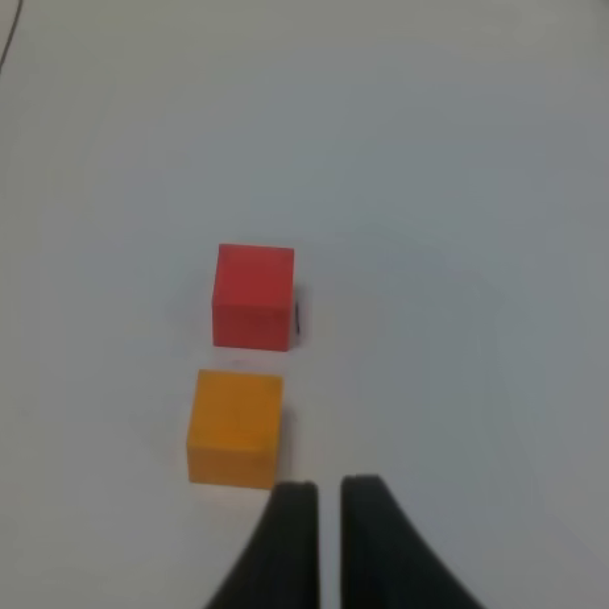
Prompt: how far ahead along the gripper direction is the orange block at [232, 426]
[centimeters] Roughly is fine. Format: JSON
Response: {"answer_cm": 22}

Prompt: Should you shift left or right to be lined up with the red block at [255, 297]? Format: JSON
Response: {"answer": "left"}

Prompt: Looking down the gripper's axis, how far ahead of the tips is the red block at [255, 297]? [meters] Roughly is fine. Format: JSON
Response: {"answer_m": 0.28}

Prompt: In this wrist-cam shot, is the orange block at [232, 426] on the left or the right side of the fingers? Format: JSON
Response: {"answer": "left"}

